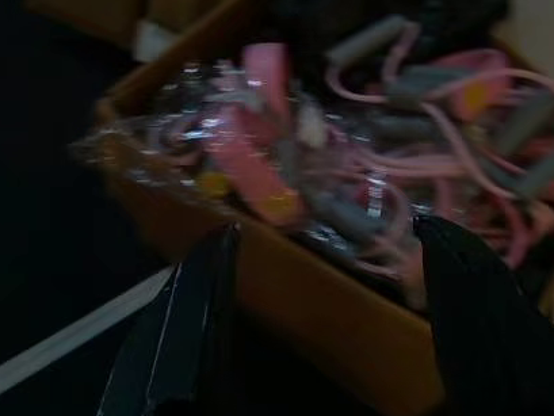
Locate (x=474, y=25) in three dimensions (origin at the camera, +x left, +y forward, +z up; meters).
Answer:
(-0.262, 0.710, 0.241)

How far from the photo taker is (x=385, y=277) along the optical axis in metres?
0.549

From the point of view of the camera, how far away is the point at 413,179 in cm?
58.8

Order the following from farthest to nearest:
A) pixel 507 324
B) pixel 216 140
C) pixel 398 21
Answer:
pixel 398 21 > pixel 216 140 > pixel 507 324

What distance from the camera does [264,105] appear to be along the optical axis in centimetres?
59.6

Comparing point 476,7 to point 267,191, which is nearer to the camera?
point 267,191

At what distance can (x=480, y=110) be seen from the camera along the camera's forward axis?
0.592 meters

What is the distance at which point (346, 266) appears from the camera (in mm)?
564

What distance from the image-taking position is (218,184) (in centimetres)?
56.6

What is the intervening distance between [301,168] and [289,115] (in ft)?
0.264

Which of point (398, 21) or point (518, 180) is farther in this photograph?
point (398, 21)

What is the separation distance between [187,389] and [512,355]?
0.136 feet

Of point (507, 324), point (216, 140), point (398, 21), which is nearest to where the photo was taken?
point (507, 324)

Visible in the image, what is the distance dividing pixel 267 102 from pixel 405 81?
15.8 centimetres

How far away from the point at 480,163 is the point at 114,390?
22.31 inches

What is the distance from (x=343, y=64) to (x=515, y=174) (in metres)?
0.236

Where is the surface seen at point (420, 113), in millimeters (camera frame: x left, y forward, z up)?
(-159, 605, 105)

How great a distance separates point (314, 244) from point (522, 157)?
25.5cm

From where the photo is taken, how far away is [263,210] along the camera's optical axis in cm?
56.4

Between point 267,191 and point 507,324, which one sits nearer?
point 507,324

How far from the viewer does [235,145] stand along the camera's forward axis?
548mm

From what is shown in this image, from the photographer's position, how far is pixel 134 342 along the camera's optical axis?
0.255 feet

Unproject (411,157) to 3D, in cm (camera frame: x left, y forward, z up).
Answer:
(-14.6, 59.8, 5.5)
